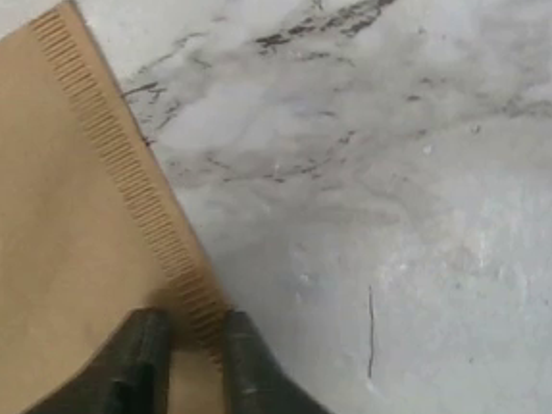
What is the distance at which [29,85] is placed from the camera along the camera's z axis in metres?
0.14

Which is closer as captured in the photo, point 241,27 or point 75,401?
point 75,401

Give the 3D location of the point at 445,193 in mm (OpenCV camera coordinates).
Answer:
(31, -2, 143)

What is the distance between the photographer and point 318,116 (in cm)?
13.9

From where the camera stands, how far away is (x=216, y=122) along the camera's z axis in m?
0.14

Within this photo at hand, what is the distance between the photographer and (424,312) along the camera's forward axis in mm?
150

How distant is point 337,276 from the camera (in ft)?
0.48

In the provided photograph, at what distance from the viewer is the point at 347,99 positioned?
13.8 centimetres

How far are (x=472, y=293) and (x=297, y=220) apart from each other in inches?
1.46

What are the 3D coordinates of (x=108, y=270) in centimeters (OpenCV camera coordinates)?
(-3.3, 1.2, 14.6)

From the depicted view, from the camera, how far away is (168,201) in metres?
0.14

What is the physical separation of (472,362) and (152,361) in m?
0.07

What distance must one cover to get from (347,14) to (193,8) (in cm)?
2.7

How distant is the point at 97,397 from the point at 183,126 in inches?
2.37

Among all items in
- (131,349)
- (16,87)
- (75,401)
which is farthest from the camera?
(16,87)

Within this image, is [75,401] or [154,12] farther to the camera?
[154,12]

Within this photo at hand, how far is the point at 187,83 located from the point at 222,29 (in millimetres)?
11

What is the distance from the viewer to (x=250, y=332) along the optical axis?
0.13m

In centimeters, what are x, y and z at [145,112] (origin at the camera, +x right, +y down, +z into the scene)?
(-2.4, -1.7, 13.9)

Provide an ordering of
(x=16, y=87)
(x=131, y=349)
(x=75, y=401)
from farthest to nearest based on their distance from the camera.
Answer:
(x=16, y=87) > (x=131, y=349) > (x=75, y=401)

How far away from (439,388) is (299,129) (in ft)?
0.20

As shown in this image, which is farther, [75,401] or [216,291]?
[216,291]

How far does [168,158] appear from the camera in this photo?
0.14m
